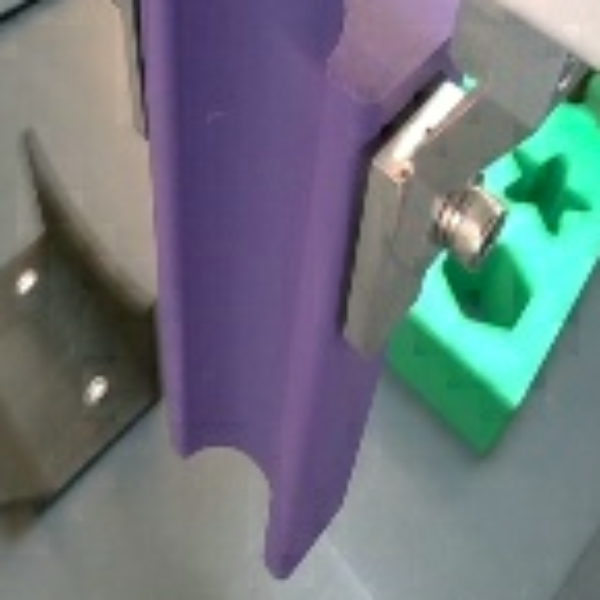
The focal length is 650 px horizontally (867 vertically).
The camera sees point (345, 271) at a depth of 128mm.
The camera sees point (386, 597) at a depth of 345mm.
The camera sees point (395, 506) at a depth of 368mm.
